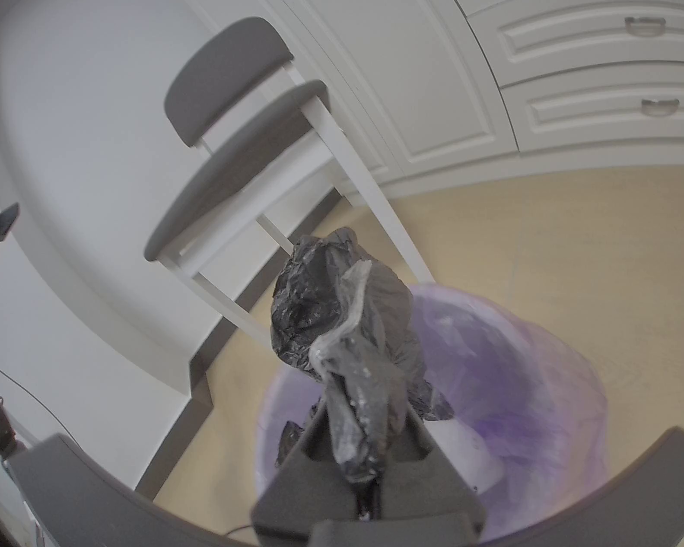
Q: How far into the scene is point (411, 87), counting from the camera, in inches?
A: I'd estimate 18.8 in.
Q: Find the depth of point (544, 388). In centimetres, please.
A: Approximately 7.9 cm.
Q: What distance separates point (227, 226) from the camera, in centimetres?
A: 30.1 cm or so.
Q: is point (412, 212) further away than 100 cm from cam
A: nope
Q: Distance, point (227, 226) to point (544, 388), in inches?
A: roughly 14.5 in
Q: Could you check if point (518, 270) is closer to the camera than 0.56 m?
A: yep
